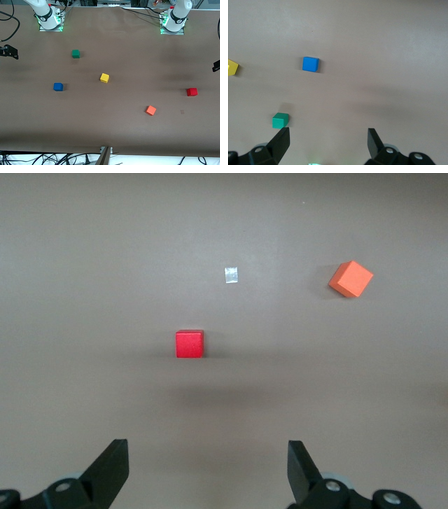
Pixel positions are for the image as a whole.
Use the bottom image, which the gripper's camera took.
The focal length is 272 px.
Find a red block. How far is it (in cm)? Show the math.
Pixel: (190, 344)
Edge pixels: (175, 344), (204, 344)
Size in the image = 204 - 175 = 29 px
Real size ≈ 5.4 cm
Distance from the camera = focal length × real size / size in the image = 272 × 5.4 / 29 = 50.6 cm
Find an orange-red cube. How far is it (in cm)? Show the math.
Pixel: (350, 279)
Edge pixels: (340, 294), (360, 265)
Size in the image = √((360 - 340)² + (294 - 265)²) = 35 px
Real size ≈ 6.4 cm
Distance from the camera = focal length × real size / size in the image = 272 × 6.4 / 35 = 49.7 cm
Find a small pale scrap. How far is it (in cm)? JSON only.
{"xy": [231, 274], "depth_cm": 54.1}
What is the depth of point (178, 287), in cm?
54.5
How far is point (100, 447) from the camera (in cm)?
60.2
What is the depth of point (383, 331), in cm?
56.1
